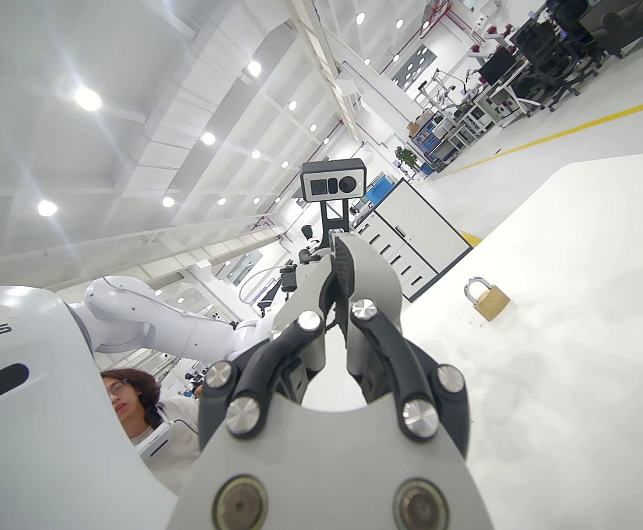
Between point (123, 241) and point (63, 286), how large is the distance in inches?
40.61

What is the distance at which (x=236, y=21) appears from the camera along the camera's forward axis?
264.2cm

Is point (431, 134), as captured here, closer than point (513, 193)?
No

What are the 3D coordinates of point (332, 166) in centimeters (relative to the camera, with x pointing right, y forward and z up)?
(1.1, 23.9, 8.8)

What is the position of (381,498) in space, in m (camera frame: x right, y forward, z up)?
(0.012, 0.045, -0.048)

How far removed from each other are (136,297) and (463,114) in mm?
5968

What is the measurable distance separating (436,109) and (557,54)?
2618 mm

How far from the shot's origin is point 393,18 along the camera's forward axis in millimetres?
4659

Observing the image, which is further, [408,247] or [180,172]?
[180,172]

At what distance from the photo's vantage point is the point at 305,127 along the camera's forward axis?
557.2 centimetres

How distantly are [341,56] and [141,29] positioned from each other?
319.4cm

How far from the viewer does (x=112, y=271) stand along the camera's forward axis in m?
4.033

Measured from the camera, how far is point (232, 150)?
14.028 feet

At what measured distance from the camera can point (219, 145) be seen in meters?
3.879

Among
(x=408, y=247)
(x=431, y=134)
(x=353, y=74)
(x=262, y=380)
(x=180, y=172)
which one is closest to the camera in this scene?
(x=262, y=380)

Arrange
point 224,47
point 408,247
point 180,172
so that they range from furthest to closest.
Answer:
point 180,172, point 224,47, point 408,247

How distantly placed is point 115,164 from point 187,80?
1.404m

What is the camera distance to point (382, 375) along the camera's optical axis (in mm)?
74

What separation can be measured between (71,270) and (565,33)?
23.995 ft

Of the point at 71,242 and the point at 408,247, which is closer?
the point at 408,247

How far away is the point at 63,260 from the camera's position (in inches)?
123.86

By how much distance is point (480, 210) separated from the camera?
2.568 m

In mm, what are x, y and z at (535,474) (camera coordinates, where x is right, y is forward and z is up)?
(171, 170, -175)
